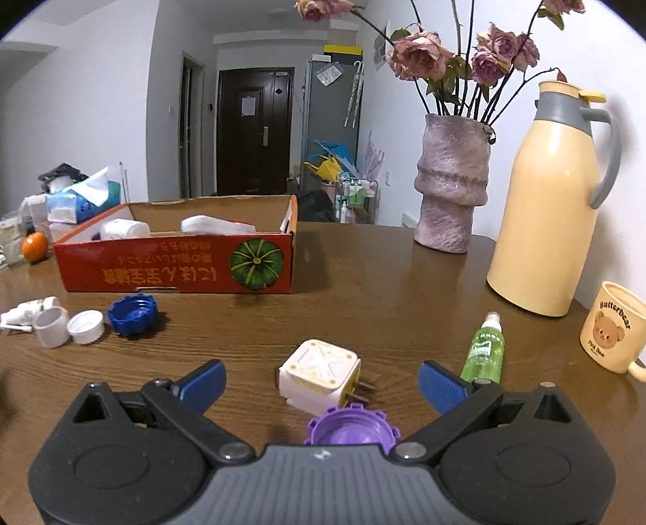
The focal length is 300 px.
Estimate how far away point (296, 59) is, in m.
3.506
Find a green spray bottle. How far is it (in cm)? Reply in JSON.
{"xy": [487, 349], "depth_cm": 20.9}
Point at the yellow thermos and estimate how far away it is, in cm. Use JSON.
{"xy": [553, 202], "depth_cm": 26.6}
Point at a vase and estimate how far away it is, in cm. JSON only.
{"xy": [448, 190], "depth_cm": 43.7}
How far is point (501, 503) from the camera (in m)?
0.036
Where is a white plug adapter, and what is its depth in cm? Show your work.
Pixel: (319, 376)
Edges: (284, 362), (352, 392)
Span in the image = √((352 − 284)² + (392 − 362)²) = 74 px
Real span ≈ 4.7 cm
Depth = focal length × real span ÷ span in the image = 300 × 4.7 ÷ 74 = 19.1 cm
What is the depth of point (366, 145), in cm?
230.1
